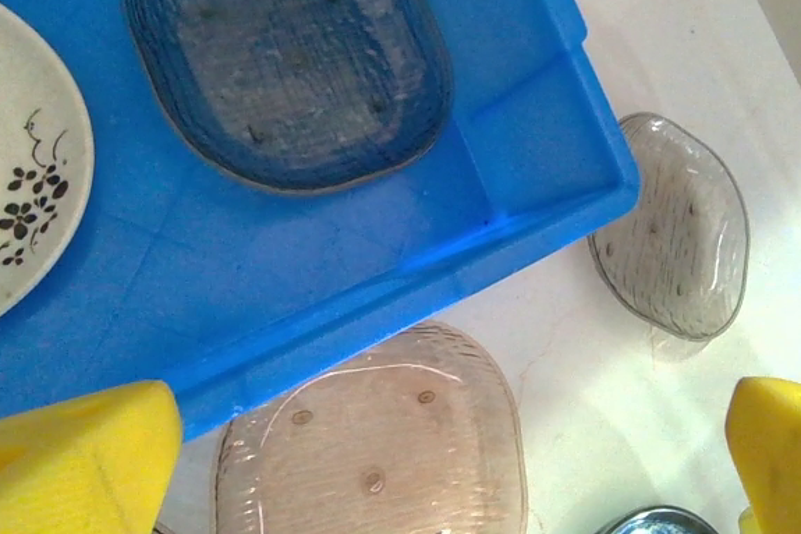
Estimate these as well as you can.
<question>Compute the x-y correction (tool frame, no approach) needed to point the gripper at the cream plate seen at <43, 138>.</question>
<answer>Left: 158mm; up: 3mm</answer>
<question>Give the lateral move that would center the gripper on the blue bin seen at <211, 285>.</question>
<answer>Left: 103mm</answer>
<question>find the forward offset of the cream plate seen at <43, 138> from the fingertips along the gripper's pointing direction</question>
<answer>Approx. 132mm</answer>
<question>how far is the blue bin in front of gripper along the direction its pointing</question>
<answer>Approx. 128mm</answer>
